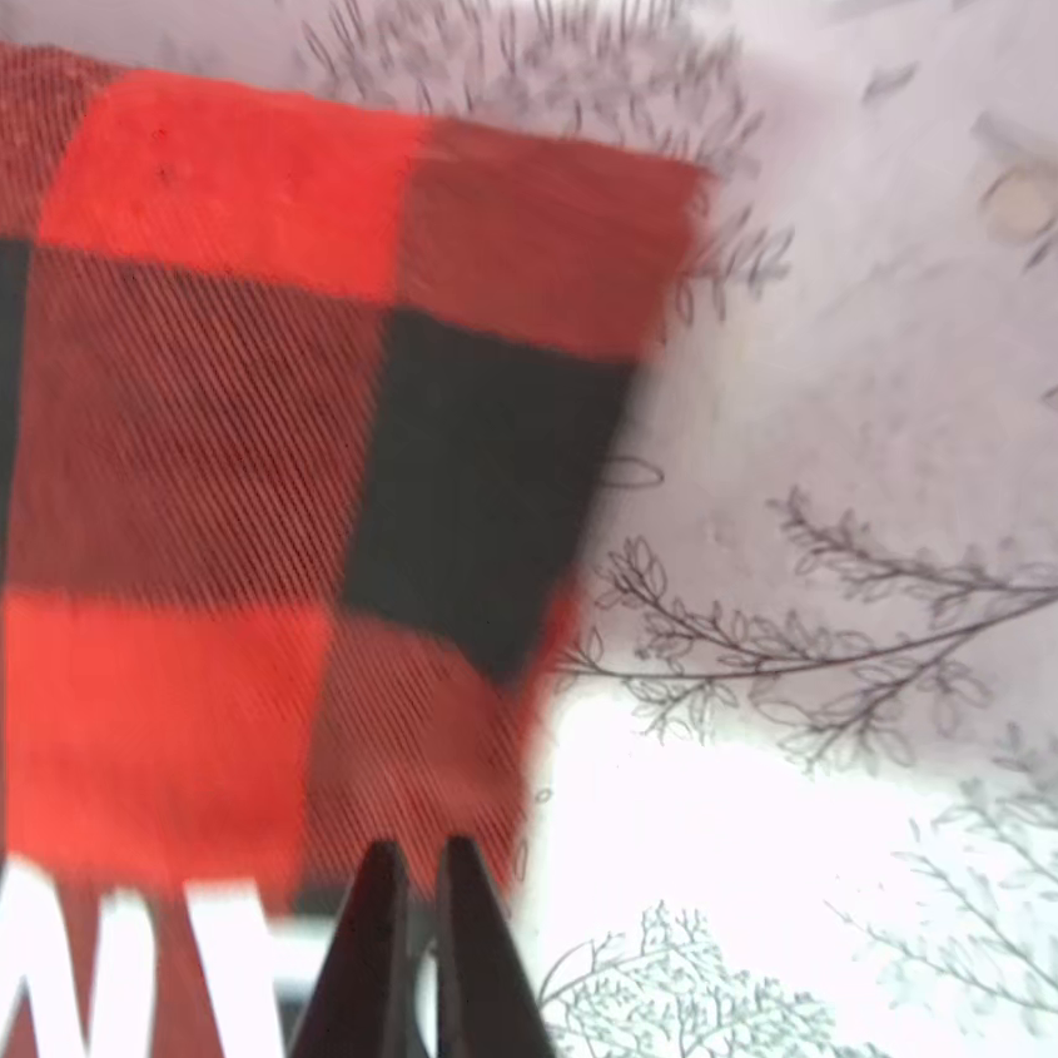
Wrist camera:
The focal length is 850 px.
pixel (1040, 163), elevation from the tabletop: 0.000 meters
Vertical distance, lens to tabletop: 0.121 meters
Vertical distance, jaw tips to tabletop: 0.041 meters
